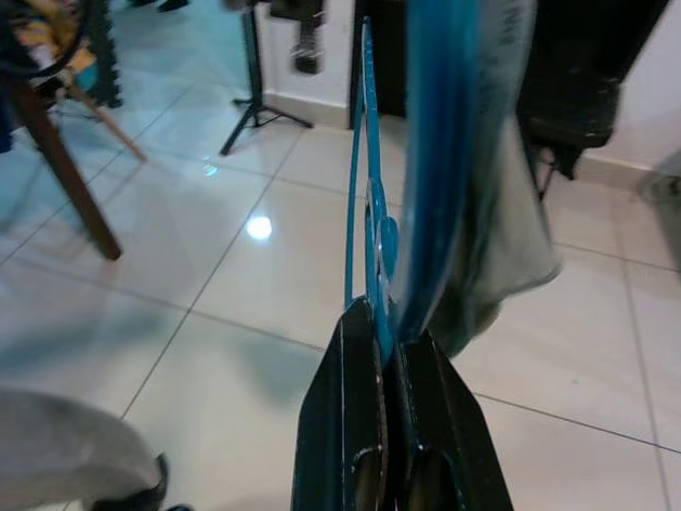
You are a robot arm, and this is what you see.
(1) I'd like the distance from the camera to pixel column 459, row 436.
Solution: approximately 6.5 cm
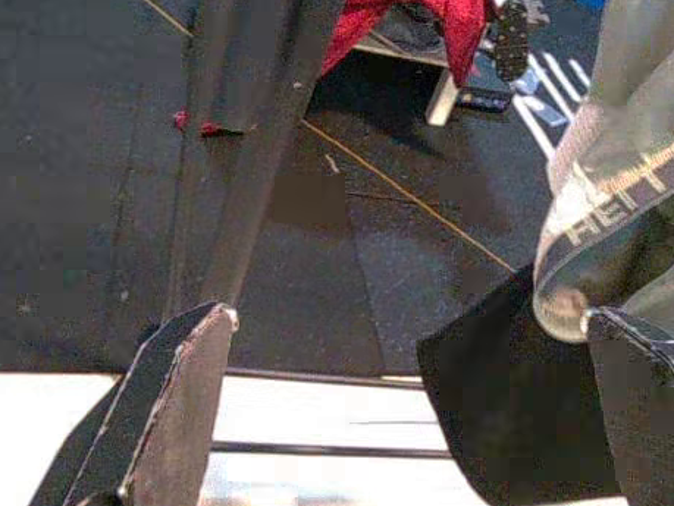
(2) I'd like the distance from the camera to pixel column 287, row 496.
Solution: approximately 82.0 cm
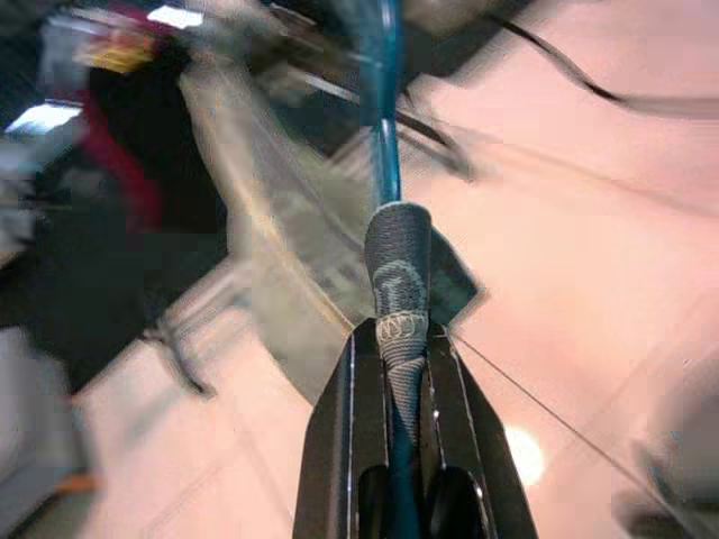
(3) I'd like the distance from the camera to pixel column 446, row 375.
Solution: approximately 8.1 cm
